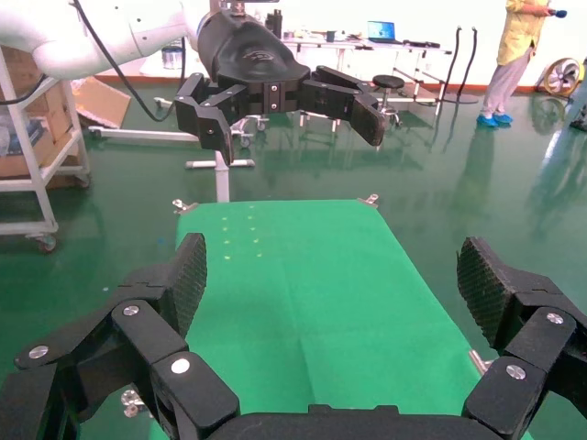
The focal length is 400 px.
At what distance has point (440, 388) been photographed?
26.32 inches

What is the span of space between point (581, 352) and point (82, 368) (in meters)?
0.12

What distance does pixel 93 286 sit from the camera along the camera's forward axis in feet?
5.49

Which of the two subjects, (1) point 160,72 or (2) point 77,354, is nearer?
(2) point 77,354

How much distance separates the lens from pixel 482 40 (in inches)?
167.23

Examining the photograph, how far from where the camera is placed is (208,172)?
2.57m

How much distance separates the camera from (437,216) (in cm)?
239.0

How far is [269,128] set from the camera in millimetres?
3577

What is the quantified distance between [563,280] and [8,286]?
8.316 feet

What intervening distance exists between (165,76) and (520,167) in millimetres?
3455

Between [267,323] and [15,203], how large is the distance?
1.83 metres

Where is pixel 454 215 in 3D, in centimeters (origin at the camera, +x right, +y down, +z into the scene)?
(98.4, -2.4, 240.3)

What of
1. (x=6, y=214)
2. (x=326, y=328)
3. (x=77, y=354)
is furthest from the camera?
(x=6, y=214)

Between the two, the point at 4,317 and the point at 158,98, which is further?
the point at 158,98

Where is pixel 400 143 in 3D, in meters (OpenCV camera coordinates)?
(0.896, -0.640, 3.322)

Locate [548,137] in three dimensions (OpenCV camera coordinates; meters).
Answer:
(2.261, -0.729, 3.448)

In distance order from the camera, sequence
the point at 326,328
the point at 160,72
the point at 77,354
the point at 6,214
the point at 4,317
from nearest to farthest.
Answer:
the point at 77,354
the point at 326,328
the point at 4,317
the point at 6,214
the point at 160,72

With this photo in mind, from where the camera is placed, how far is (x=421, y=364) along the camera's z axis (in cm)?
71.0

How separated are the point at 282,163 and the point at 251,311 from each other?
7.366 feet

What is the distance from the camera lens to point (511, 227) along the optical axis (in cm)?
230.2

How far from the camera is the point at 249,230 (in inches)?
42.31

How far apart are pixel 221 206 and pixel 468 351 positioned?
758 mm

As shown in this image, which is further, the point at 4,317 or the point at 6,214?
the point at 6,214
